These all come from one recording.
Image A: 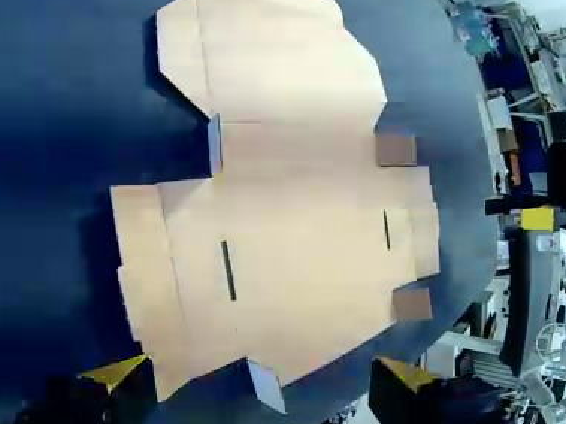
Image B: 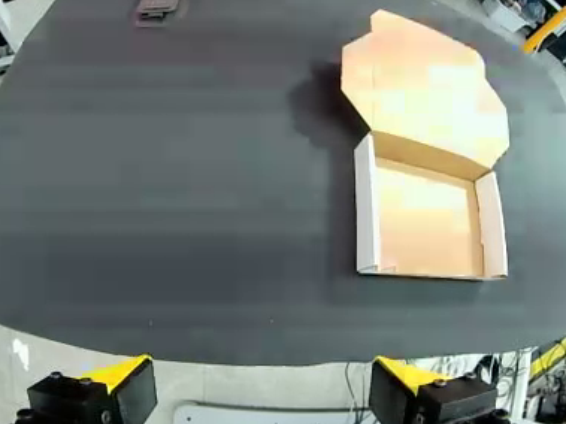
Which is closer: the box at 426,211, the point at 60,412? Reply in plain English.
Pretty sure it's the point at 60,412.
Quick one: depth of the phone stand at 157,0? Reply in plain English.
Close to 14.0 in.
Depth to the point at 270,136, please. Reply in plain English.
Looks like 13.4 in.
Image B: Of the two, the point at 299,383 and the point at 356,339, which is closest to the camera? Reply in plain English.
Closer: the point at 356,339
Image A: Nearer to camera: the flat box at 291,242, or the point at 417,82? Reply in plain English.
The flat box at 291,242, by the look of it.
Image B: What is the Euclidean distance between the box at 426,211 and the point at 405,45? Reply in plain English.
It's about 8.1 in.
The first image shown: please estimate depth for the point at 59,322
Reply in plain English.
It's roughly 5.8 in from the lens.
